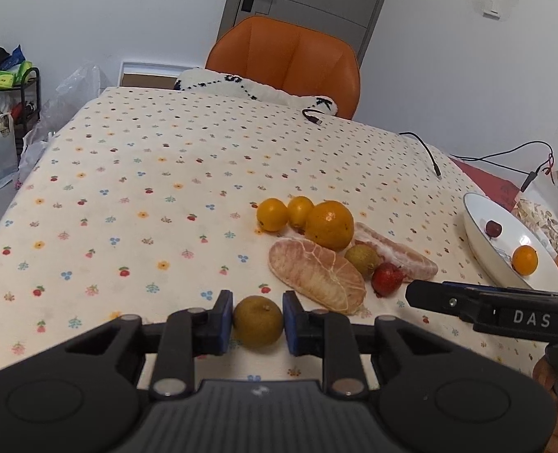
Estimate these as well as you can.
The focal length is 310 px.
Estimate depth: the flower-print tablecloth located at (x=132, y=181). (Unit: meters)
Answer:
Roughly 0.239m.
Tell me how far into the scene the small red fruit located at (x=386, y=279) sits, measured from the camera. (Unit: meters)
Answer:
Roughly 0.215m.
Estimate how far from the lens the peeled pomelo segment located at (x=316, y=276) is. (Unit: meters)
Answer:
Roughly 0.200m.
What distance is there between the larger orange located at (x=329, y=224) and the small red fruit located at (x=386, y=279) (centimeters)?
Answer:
Roughly 6.0cm.
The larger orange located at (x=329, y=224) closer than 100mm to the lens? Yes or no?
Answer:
No.
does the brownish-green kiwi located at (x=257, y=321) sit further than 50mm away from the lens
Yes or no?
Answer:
Yes.
